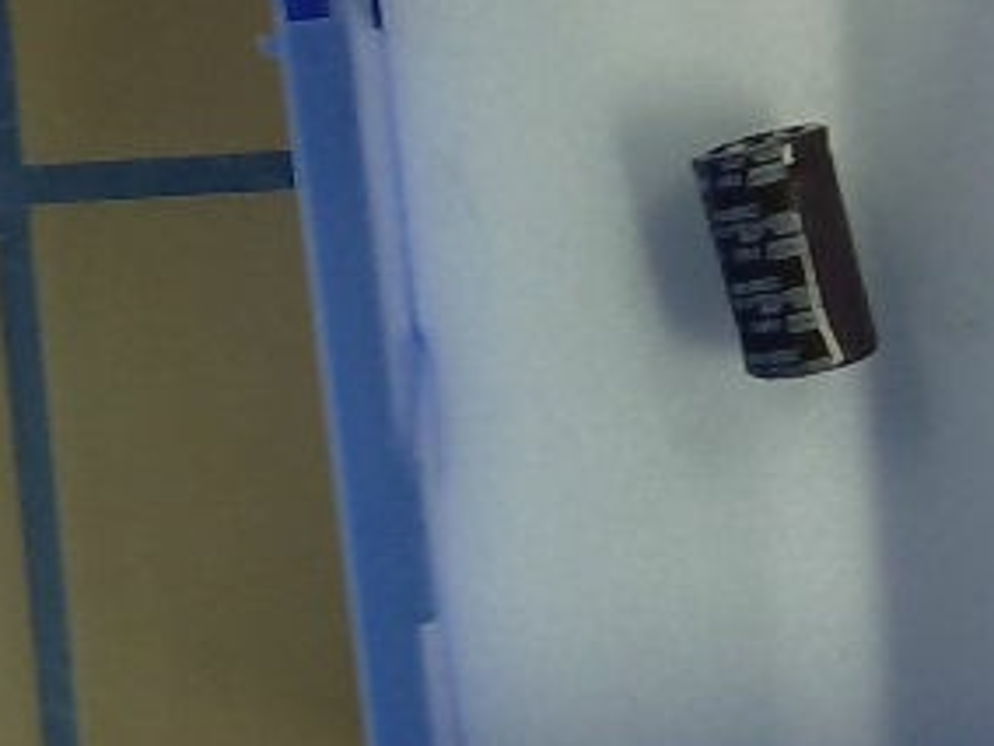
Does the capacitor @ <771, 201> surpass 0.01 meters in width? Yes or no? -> Yes.
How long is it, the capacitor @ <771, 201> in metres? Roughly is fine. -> 0.06
